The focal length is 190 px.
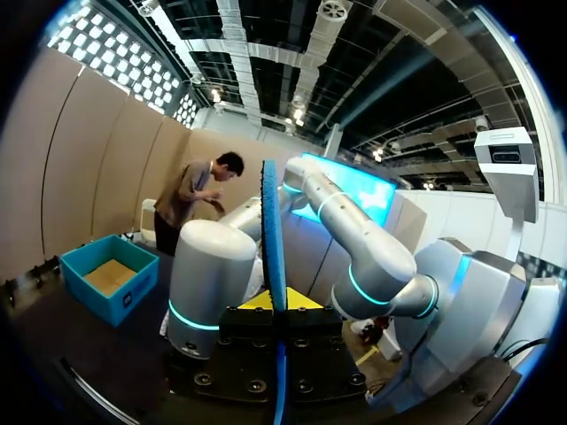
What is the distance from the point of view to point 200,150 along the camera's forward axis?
7.940 feet

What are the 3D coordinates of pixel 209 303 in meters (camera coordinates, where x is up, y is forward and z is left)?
(-0.095, 0.180, 0.080)

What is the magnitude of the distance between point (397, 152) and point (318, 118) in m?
3.090

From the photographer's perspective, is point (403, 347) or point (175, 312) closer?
point (175, 312)

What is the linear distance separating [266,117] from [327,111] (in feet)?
7.454

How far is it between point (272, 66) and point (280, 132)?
10.732 ft

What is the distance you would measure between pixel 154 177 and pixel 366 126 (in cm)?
596.1

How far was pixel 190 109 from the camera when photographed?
5.881 meters

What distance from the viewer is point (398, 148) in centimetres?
518.0

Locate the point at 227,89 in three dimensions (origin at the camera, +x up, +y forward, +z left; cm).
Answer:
(458.6, 541.5, 197.0)

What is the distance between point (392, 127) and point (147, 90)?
727.1 centimetres

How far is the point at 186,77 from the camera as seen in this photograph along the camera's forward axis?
14.943ft

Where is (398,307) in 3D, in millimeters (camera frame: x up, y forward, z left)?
(-204, 326, -262)

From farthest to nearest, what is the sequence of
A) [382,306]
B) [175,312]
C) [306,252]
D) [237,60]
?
[237,60] → [306,252] → [382,306] → [175,312]

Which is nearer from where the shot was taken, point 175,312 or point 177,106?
point 175,312

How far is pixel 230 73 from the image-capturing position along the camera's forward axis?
4.432m

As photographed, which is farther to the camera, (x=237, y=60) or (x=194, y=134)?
(x=237, y=60)

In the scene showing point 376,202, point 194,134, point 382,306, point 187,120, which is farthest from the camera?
point 187,120

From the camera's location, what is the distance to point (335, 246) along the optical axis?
7.297 ft

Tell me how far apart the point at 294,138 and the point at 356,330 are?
6.821 meters

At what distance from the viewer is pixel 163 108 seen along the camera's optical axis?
4478 mm

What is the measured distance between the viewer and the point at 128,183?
180.1 centimetres

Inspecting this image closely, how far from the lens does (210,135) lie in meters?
2.386
